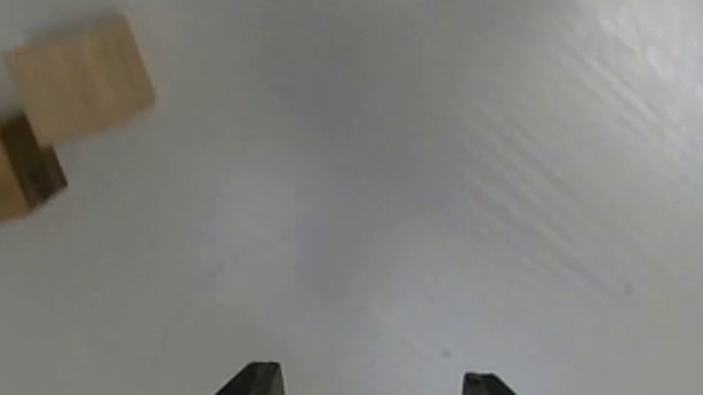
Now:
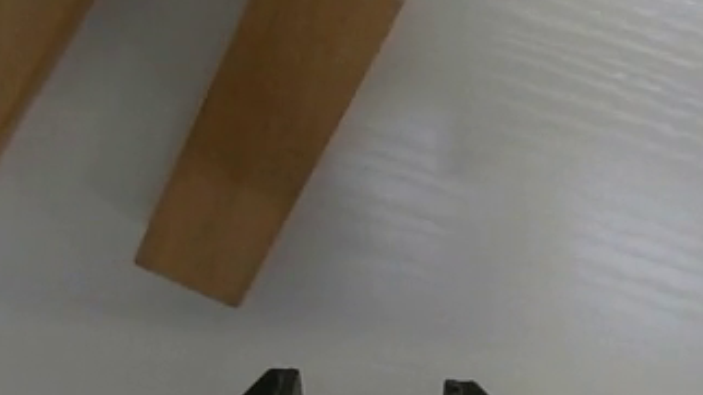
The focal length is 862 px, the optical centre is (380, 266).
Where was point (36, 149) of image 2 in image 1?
out of view
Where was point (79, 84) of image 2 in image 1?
out of view
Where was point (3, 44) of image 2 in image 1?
out of view
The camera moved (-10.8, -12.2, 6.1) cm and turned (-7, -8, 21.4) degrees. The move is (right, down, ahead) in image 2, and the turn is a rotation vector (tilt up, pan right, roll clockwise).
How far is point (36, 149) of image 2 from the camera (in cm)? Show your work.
Match in image 1: out of view, so can't triangulate
Estimated depth ~ 18.0 cm
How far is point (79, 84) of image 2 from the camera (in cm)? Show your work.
Match in image 1: out of view, so can't triangulate
Estimated depth ~ 17.2 cm
